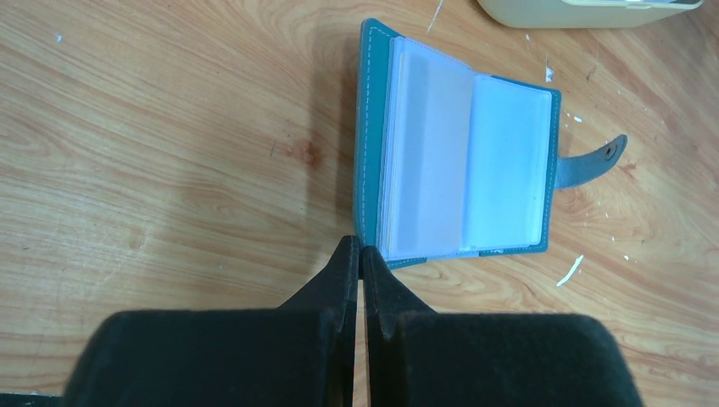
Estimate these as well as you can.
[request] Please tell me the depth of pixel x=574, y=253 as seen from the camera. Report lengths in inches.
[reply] 10.3 in.
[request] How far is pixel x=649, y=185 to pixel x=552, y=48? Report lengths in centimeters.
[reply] 15.8 cm.
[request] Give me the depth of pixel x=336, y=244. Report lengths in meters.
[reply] 0.175 m.
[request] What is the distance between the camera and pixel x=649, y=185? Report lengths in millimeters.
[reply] 302 mm.
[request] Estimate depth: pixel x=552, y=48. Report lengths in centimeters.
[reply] 23.6 cm.
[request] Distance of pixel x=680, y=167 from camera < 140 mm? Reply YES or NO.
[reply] NO.
